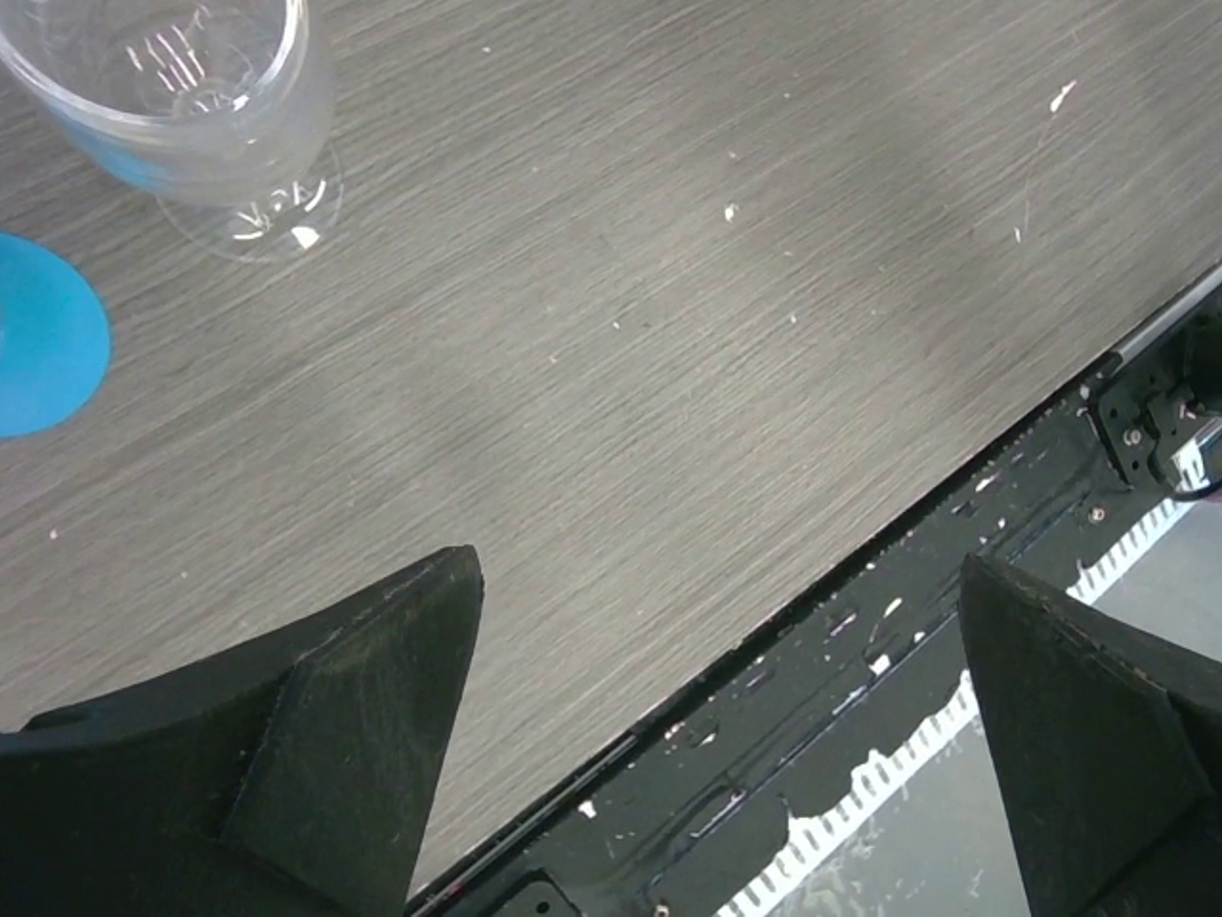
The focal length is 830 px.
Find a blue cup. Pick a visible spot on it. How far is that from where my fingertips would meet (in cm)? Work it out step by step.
Where the fingertips would meet: at (713, 563), depth ≈ 14.9 cm
Blue cup: at (20, 396), depth ≈ 30.1 cm
Forward = object depth - fingertip depth = 30.1 - 14.9 = 15.2 cm
Right of the fingertips ≈ -25.9 cm
Down from the fingertips ≈ -4.2 cm
Straight-line distance = sqrt(forward^2 + right^2 + down^2) = sqrt(15.2^2 + (-25.9)^2 + (-4.2)^2) = 30.3 cm
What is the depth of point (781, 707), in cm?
44.8
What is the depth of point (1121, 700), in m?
0.09
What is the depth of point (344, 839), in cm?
9.7
